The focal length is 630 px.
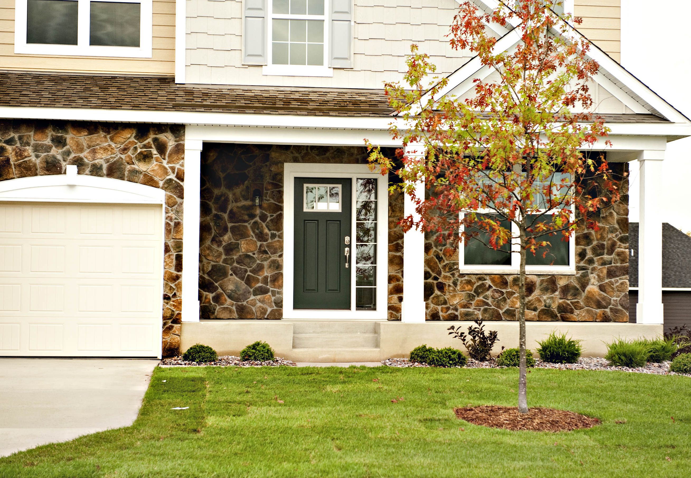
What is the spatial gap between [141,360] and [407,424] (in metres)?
4.64

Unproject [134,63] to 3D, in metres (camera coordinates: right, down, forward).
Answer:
(-3.37, -2.80, 10.05)

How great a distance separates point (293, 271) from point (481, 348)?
126 inches

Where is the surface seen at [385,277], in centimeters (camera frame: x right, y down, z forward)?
(64, 62, 1020)

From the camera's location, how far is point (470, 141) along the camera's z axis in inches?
241

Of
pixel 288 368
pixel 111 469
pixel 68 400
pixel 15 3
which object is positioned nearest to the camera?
pixel 111 469

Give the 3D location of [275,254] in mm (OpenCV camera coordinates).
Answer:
(-1134, 246, 10125)

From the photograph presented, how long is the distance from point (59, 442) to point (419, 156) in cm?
602

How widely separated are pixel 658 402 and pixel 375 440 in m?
3.46

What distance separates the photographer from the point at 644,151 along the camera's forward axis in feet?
31.2

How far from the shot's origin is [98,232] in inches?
354

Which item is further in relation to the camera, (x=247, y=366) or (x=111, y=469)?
(x=247, y=366)

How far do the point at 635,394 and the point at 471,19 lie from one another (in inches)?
177

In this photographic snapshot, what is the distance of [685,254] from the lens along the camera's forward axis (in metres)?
14.6

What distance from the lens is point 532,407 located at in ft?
20.9

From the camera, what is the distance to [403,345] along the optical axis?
9164 millimetres

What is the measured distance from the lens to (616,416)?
6.12 metres

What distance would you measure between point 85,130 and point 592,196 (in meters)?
7.88

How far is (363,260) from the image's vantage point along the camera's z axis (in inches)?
406

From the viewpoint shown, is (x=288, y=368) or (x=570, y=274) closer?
(x=288, y=368)

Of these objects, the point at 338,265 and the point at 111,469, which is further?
the point at 338,265

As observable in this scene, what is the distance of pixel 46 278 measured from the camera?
29.2 ft

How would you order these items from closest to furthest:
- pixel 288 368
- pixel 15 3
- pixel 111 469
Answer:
pixel 111 469 < pixel 288 368 < pixel 15 3
